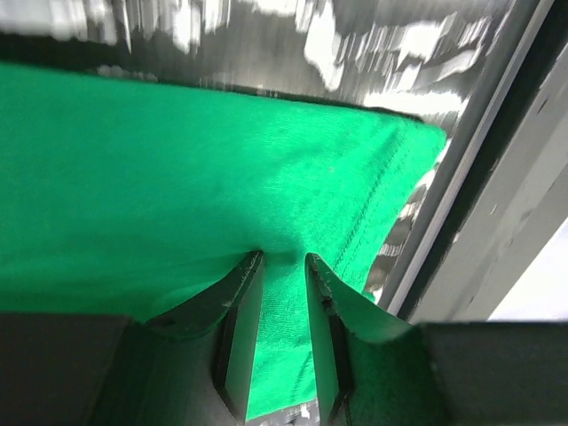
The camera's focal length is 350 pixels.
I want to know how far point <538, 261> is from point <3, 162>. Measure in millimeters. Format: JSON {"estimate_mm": 362}
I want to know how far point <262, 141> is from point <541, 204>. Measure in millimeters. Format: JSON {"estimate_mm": 217}
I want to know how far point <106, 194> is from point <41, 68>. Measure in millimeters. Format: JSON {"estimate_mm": 37}
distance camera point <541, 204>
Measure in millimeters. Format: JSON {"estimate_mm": 232}
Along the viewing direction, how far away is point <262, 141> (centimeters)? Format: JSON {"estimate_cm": 11.5}
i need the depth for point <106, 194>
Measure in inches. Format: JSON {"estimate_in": 4.1}
